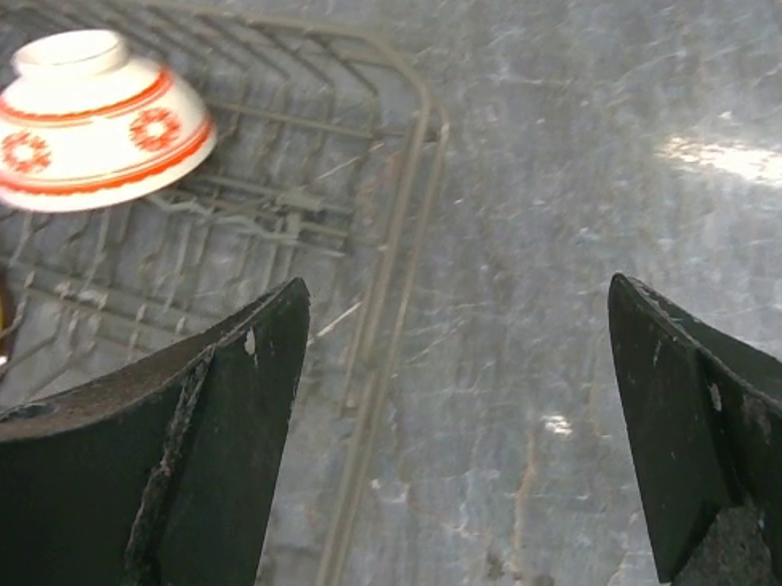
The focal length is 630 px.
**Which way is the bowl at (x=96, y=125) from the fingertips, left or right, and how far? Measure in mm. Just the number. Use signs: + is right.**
-172

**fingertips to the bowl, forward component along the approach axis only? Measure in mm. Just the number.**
140

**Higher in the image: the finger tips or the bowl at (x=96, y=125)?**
the bowl at (x=96, y=125)

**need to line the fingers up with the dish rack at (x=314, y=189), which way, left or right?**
left

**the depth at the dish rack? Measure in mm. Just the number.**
371

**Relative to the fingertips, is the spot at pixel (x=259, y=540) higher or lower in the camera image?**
lower

